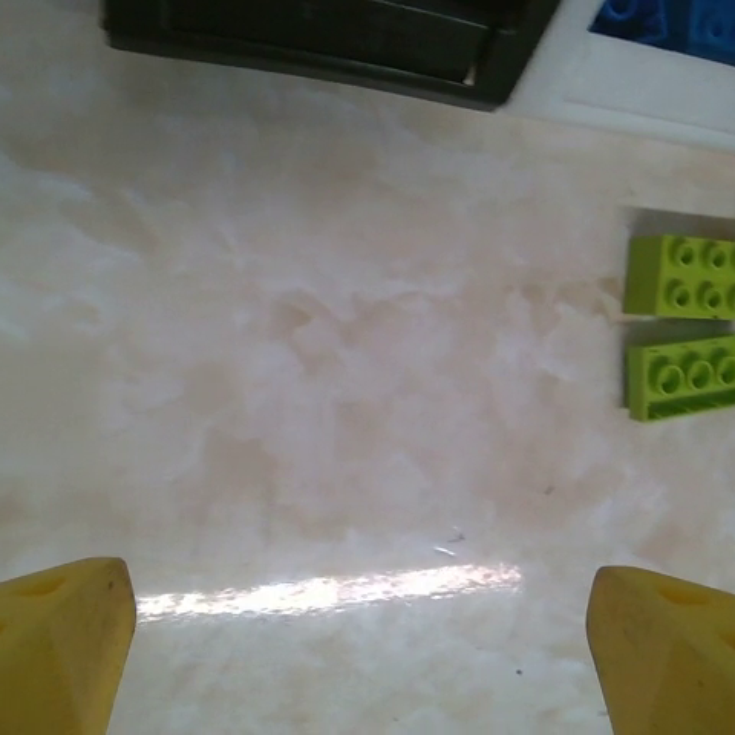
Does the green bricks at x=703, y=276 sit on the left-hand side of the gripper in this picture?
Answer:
No
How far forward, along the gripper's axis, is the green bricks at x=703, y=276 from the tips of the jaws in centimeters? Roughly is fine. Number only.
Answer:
16
